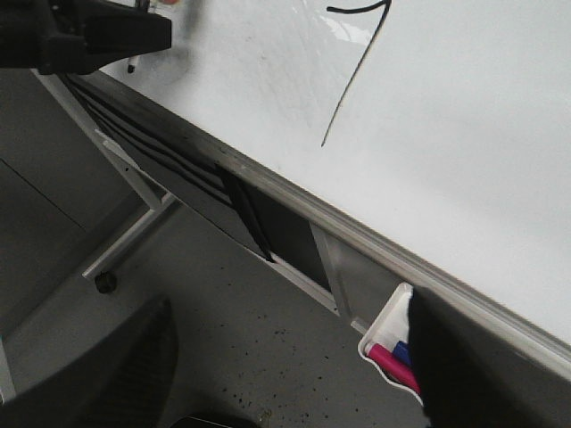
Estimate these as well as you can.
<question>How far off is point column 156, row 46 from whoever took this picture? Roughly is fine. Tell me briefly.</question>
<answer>It's roughly 336 millimeters from the lens.</answer>
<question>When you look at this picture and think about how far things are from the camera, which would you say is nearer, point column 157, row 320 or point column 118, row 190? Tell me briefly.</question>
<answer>Point column 157, row 320 is closest.</answer>
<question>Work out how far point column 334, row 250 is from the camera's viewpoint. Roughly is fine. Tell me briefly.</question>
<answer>It's 496 millimeters away.</answer>
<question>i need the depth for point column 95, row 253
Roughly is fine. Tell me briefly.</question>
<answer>Around 1381 millimeters.</answer>
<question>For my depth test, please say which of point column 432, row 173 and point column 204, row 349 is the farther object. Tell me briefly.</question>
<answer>Point column 204, row 349 is the more distant one.</answer>
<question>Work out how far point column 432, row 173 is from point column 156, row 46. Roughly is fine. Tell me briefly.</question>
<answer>Best guess: 225 millimeters.</answer>
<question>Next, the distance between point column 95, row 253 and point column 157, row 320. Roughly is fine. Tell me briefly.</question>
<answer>~1413 millimeters</answer>
